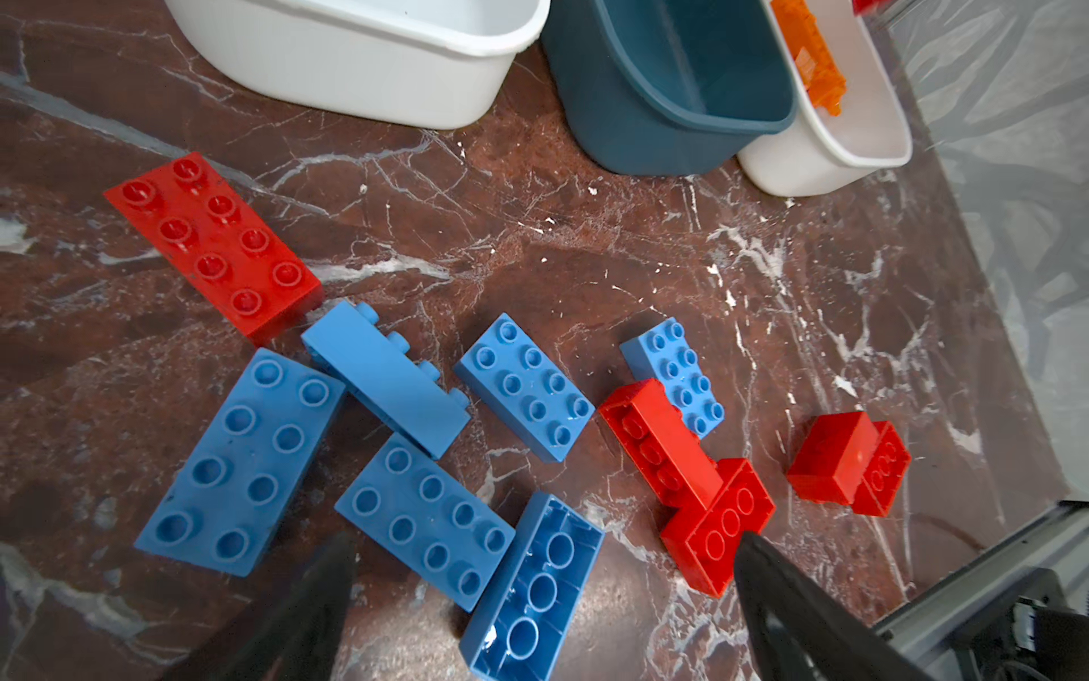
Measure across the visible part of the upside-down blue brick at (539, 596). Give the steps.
Actual size ≈ 3.6 cm
Endpoints: (494, 576), (574, 612)
Size in pixels = √((574 - 494)² + (612 - 576)²) = 88 px
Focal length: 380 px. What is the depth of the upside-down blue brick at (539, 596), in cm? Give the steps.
Distance from the camera = focal length · actual size / size in pixels = 380 · 3.6 / 88 = 15.5 cm
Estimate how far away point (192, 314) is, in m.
0.15
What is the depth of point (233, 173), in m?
0.17
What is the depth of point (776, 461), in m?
0.26
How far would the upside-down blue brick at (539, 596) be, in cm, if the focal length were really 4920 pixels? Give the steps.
Distance from the camera = focal length · actual size / size in pixels = 4920 · 3.6 / 88 = 201.3 cm
